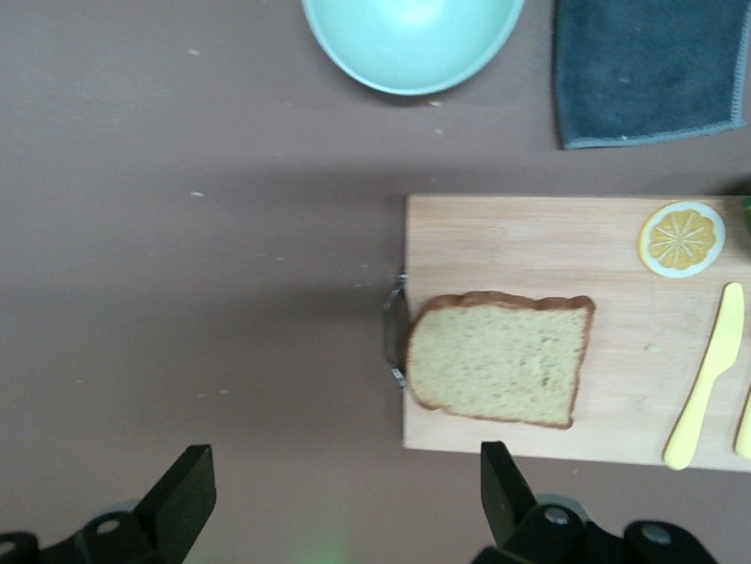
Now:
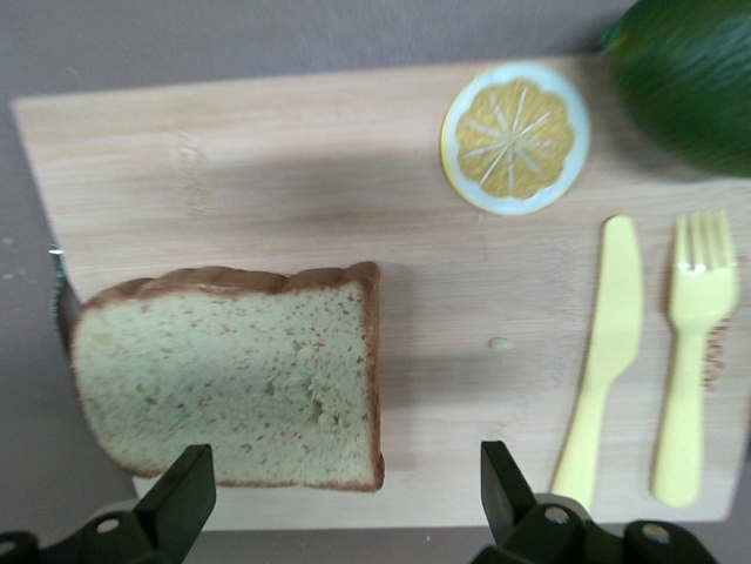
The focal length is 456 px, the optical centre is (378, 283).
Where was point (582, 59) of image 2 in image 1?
[725, 200]
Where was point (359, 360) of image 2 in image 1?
[576, 350]
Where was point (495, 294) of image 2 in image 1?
[655, 319]
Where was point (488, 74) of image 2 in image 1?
[673, 205]
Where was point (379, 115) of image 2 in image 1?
[608, 220]
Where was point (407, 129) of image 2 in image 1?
[622, 229]
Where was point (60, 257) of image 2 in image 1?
[404, 279]
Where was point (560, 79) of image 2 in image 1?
[711, 210]
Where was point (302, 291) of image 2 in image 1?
[554, 310]
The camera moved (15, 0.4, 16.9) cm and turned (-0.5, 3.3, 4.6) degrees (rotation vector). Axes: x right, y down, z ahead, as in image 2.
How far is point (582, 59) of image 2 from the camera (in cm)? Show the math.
Same point in image 1: (725, 200)
Lens distortion: small
With the camera's turn undone = (725, 200) rotated by (0.5, -3.3, -4.6) degrees = (678, 174)
Disparity in y = 174 - 59 = 115 px
Pixels from centre = 174 - 283 = -109 px
Depth = (focal length * move down - pixels from centre * move ahead) / disparity = (456 * 0.4 - (-109) * 16.9) / 115 = (182.4 - (-1842.1)) / 115 = 2024.5 / 115 = 17.6 cm
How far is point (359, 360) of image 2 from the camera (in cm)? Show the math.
Same point in image 1: (576, 350)
Lens distortion: small
With the camera's turn undone = (576, 350) rotated by (0.5, -3.3, -4.6) degrees = (550, 330)
Disparity in x = 550 - 359 = 191 px
Pixels from centre = 550 - 378 = 172 px
Depth = (focal length * move right - pixels from centre * move ahead) / disparity = (456 * 15 - 172 * 16.9) / 191 = (6840 - 2906.8) / 191 = 3933.2 / 191 = 20.6 cm
